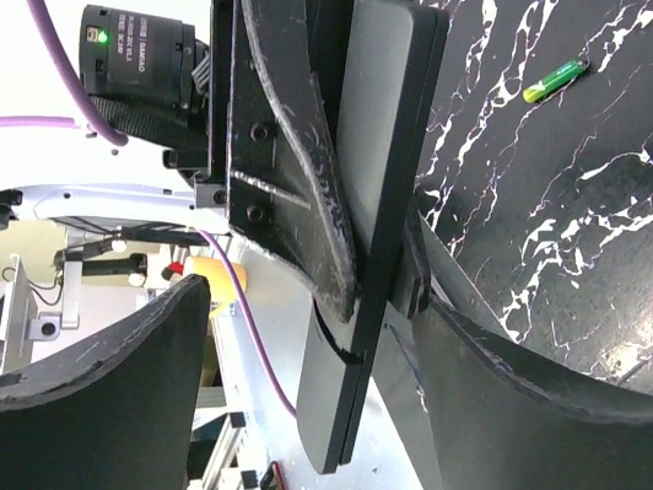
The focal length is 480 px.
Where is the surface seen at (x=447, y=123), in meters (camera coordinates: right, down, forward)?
(0.108, -0.109, 0.433)

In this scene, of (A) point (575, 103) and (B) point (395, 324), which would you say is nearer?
(A) point (575, 103)

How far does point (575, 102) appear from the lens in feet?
1.053

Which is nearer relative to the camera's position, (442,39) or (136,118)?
(442,39)

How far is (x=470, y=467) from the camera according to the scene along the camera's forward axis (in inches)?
3.73

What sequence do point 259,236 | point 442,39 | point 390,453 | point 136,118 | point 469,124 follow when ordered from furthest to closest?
1. point 390,453
2. point 469,124
3. point 136,118
4. point 259,236
5. point 442,39

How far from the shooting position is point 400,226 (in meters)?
0.124

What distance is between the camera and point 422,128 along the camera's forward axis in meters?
0.111

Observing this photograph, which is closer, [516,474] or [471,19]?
[516,474]

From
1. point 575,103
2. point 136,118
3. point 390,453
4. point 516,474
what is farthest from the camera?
point 390,453

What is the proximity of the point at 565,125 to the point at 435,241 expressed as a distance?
0.149 m

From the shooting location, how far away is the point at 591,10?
316 mm

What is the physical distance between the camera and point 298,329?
2.196ft

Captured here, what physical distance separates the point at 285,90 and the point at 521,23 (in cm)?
29.8

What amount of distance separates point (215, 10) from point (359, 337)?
0.411ft

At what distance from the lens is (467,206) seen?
0.404 m

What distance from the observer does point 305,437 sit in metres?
0.182

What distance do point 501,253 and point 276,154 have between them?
0.814ft

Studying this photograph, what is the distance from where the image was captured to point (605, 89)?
30.2cm

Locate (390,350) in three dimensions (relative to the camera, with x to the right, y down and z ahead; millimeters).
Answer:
(63, 104, 475)

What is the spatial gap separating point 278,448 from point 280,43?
2.188 feet

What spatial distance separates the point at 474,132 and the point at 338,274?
319 millimetres

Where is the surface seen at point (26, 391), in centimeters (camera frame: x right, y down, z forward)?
(-4.6, 2.2, 7.2)
